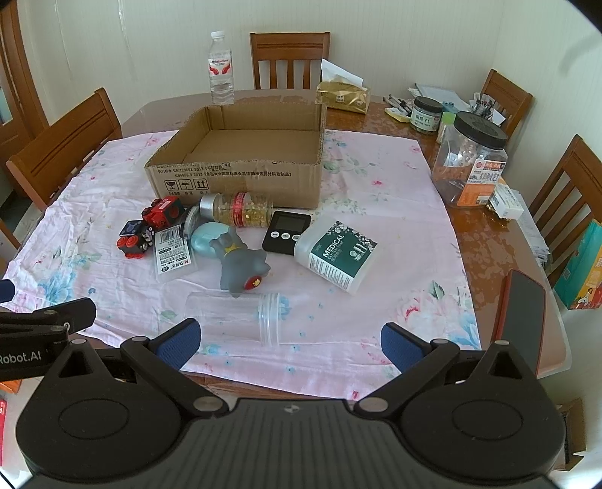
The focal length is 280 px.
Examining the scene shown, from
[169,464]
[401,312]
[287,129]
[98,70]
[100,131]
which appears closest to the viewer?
[169,464]

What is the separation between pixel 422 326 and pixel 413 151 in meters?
0.389

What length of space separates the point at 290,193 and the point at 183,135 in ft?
0.803

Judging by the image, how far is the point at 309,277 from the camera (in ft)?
1.055

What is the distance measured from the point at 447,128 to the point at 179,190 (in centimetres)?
42.8

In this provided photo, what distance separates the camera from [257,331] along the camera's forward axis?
0.919 ft

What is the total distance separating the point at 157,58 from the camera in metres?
1.107

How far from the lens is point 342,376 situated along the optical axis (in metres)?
0.248

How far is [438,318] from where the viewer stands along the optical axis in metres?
0.282

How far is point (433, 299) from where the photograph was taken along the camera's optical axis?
0.976 ft

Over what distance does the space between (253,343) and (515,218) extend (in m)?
0.459

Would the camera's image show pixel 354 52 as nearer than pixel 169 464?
No

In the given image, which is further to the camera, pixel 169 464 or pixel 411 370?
pixel 411 370

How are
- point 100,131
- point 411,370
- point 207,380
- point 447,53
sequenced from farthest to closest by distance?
point 447,53, point 100,131, point 207,380, point 411,370

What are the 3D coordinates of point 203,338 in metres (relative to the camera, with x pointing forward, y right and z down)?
(0.274, -0.092, 0.083)

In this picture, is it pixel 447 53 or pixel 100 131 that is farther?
pixel 447 53

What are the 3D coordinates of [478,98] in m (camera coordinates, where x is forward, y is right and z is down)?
(0.417, 0.393, -0.335)

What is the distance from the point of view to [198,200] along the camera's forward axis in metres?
0.389

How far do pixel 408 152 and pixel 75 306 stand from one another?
22.66 inches

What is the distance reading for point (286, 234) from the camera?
35.2cm

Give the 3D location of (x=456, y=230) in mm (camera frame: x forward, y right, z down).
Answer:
(370, 249, -43)

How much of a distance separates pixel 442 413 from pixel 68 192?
2.210 feet

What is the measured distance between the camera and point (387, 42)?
102.9 centimetres
